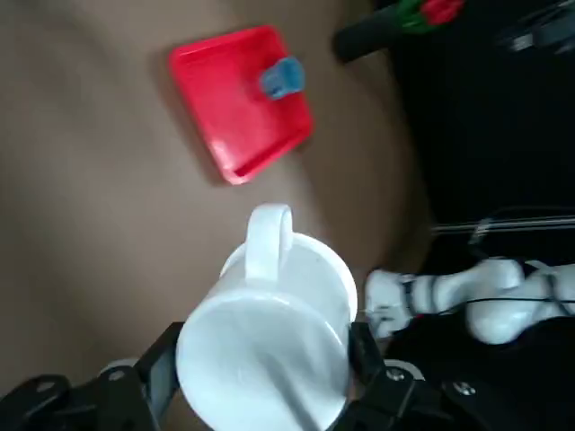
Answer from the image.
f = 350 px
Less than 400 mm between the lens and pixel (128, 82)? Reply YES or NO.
NO.

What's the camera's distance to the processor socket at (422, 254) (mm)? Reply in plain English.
I can't tell, because I don't see any processor socket.

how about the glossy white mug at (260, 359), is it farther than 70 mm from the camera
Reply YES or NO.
YES.

